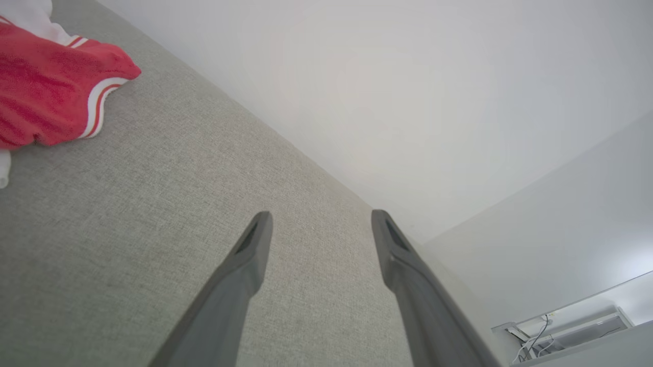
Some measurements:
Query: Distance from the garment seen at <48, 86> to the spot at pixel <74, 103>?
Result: Straight line: 17 mm.
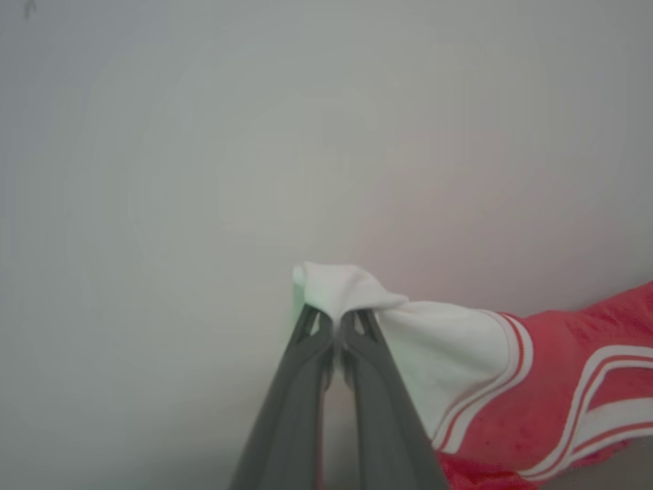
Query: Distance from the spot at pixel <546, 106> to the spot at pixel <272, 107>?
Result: Straight line: 227 mm.
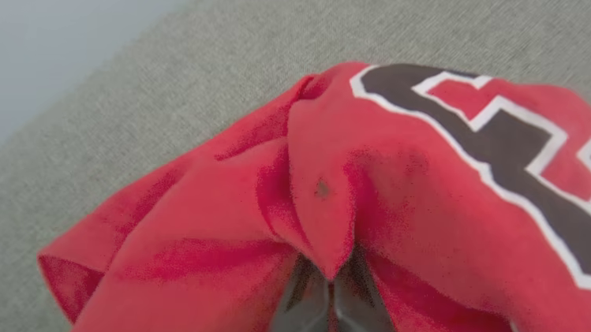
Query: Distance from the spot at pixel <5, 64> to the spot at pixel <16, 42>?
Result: Straight line: 20 mm.
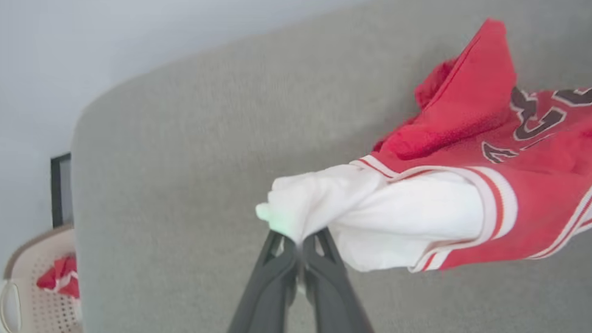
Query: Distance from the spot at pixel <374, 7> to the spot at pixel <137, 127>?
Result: Straight line: 330 mm.
